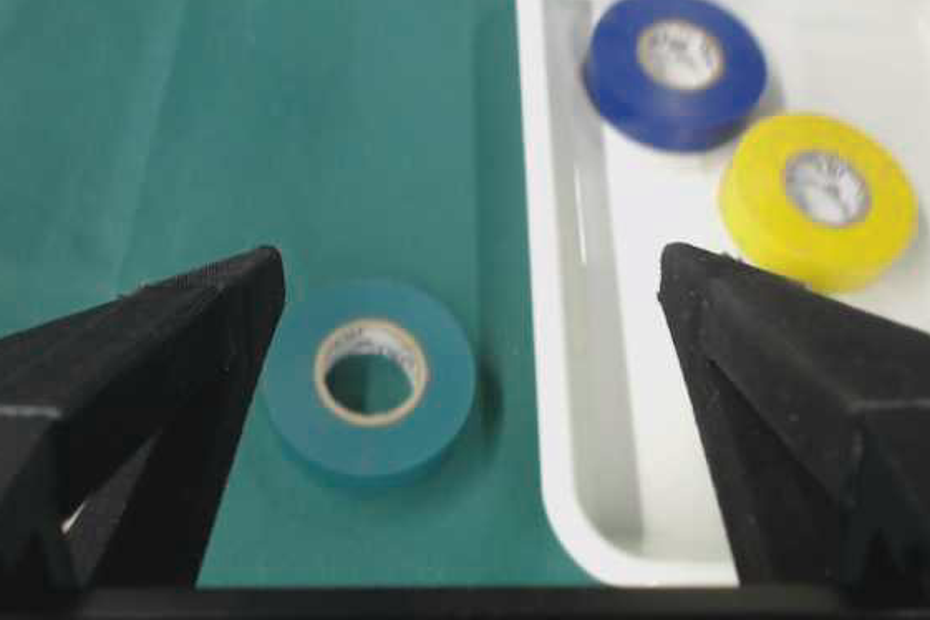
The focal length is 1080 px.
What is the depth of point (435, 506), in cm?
35.1
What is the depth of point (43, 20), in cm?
42.9
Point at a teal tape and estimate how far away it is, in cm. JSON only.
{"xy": [363, 317], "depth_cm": 36.6}
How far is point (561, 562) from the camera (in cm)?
34.8
